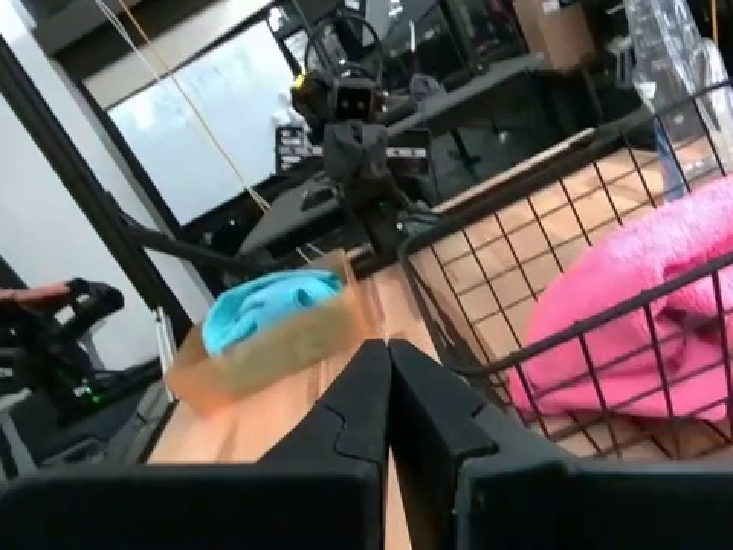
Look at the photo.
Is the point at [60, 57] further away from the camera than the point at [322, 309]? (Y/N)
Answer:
Y.
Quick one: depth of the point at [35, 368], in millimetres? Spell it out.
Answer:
Seven hundred sixty-six millimetres.
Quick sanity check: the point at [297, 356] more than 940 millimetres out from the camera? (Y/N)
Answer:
N.
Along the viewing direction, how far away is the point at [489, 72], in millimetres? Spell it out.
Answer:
One thousand one hundred seventy-four millimetres.
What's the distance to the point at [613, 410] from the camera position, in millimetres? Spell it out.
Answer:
Two hundred eighty-five millimetres.
